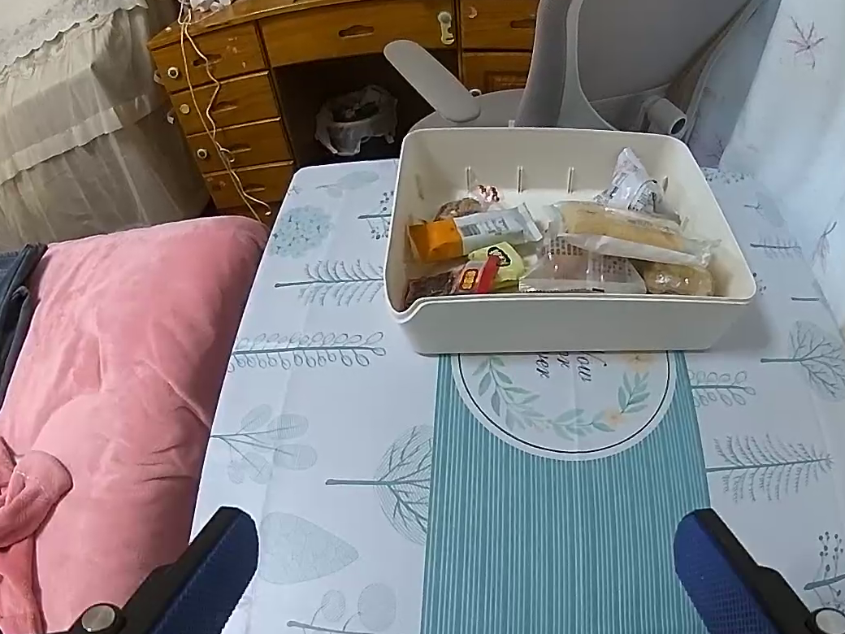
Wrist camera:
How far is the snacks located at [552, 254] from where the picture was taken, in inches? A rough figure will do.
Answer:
17 in.
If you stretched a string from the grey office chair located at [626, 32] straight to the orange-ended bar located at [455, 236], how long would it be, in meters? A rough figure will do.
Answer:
0.40 m.
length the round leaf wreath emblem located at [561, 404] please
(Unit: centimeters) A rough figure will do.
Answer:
18 cm.
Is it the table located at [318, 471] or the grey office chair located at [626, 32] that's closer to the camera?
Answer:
The table.
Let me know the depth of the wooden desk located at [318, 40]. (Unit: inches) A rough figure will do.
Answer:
40 in.
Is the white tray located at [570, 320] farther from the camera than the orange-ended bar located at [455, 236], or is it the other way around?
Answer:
The orange-ended bar.
